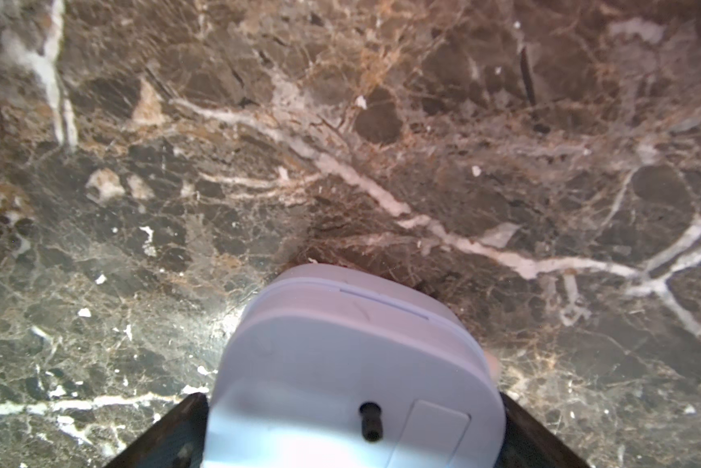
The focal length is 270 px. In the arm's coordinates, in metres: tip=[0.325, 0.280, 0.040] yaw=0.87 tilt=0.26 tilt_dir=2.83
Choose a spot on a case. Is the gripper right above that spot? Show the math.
Case: pixel (350, 357)
Going straight down, the gripper lands at: (346, 405)
Gap right in the image ≈ 0.002 m
Gap up in the image ≈ 0.027 m
Image right, in the arm's axes = (cos(yaw), sin(yaw)) = (cos(0.87), sin(0.87)) = (0.645, 0.764)
Image up, in the arm's axes = (-sin(yaw), cos(yaw)) = (-0.764, 0.645)
Move = gap right · image right + gap up · image up = 0.002 · (0.645, 0.764) + 0.027 · (-0.764, 0.645) = (-0.019, 0.019) m
Target = tip + move = (0.325, 0.280) + (-0.019, 0.019) = (0.306, 0.299) m
Distance to move = √((-0.019)² + 0.019²) = 0.027 m
Lined up (within 0.02 m)? 0.027 ≥ 0.02, so no
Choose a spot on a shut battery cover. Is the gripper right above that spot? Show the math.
Shut battery cover: pixel (435, 438)
Going straight down, the gripper lands at: (346, 405)
Gap right in the image ≈ 0.027 m
Gap up in the image ≈ 0.003 m
Image right, in the arm's axes = (cos(yaw), sin(yaw)) = (cos(0.87), sin(0.87)) = (0.645, 0.764)
Image up, in the arm's axes = (-sin(yaw), cos(yaw)) = (-0.764, 0.645)
Move = gap right · image right + gap up · image up = 0.027 · (0.645, 0.764) + 0.003 · (-0.764, 0.645) = (0.015, 0.023) m
Target = tip + move = (0.325, 0.280) + (0.015, 0.023) = (0.340, 0.303) m
Distance to move = √(0.015² + 0.023²) = 0.027 m
Lined up (within 0.02 m)? 0.027 ≥ 0.02, so no
